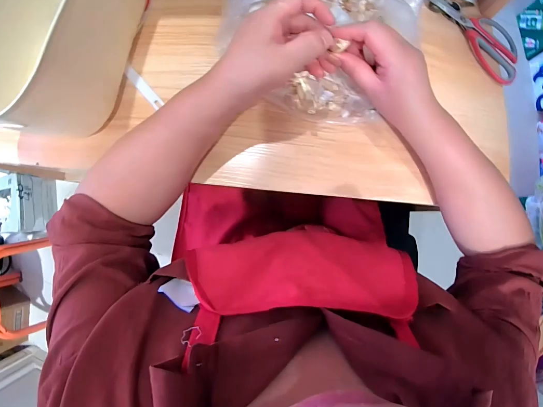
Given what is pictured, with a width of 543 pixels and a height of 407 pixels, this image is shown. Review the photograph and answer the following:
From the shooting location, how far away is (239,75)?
0.237m

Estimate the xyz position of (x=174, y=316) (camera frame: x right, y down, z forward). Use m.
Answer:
(-0.076, 0.090, 0.234)

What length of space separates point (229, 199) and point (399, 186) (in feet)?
1.086

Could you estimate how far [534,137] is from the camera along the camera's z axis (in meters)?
1.096

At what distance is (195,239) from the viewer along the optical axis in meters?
0.572

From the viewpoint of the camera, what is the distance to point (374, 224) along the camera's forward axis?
57.3 centimetres

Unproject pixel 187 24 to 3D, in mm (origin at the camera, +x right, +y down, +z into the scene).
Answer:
(-102, -216, 333)

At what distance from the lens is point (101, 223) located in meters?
0.265

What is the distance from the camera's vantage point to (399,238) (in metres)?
0.575

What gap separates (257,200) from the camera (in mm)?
585

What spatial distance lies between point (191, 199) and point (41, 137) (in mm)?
300

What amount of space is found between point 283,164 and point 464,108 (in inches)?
9.45

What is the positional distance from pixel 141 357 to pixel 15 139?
0.365 m

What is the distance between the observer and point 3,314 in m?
0.813

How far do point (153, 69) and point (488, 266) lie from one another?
1.412ft

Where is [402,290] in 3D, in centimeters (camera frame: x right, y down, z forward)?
(12.1, 8.2, 27.2)

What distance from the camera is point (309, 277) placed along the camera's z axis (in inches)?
11.01
